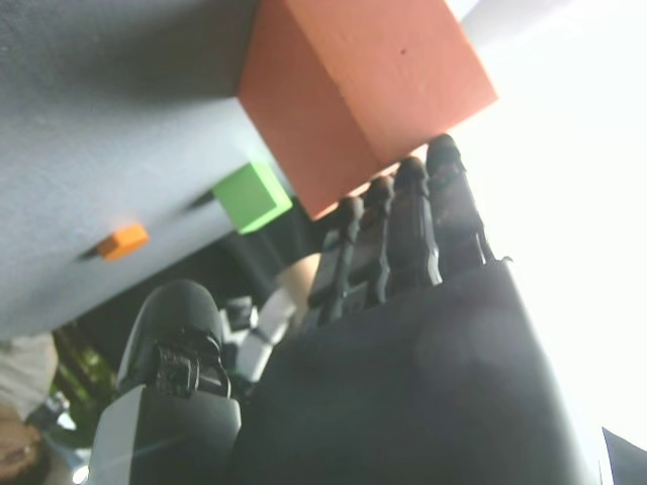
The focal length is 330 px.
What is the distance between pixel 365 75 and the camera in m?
0.164

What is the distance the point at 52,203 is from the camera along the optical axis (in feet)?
0.730

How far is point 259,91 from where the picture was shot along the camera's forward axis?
0.704 feet

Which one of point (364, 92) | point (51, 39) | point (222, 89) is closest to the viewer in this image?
point (51, 39)

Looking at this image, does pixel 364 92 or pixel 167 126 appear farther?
pixel 167 126

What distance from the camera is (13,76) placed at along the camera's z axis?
122mm

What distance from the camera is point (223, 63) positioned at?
19.6 centimetres

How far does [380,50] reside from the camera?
168 mm

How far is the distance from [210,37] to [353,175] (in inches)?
4.00

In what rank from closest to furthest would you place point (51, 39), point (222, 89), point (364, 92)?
point (51, 39)
point (364, 92)
point (222, 89)

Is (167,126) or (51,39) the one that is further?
(167,126)

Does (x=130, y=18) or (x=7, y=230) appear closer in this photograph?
(x=130, y=18)

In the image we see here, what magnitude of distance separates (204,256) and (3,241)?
2.076 feet

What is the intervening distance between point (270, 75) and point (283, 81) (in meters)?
0.013

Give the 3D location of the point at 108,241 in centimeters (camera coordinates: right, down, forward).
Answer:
(-25.2, -1.7, 35.2)

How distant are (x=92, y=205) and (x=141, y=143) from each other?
0.084 meters

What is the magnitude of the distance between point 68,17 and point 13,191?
0.409 ft

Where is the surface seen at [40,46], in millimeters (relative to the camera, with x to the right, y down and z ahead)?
(-113, -78, 119)

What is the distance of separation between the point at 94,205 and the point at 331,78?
0.226 m

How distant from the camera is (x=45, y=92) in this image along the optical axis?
0.454ft

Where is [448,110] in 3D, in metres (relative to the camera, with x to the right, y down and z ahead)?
(0.056, -0.081, 0.182)

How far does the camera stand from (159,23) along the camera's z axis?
14.3 cm

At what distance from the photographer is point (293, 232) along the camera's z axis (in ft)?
3.175
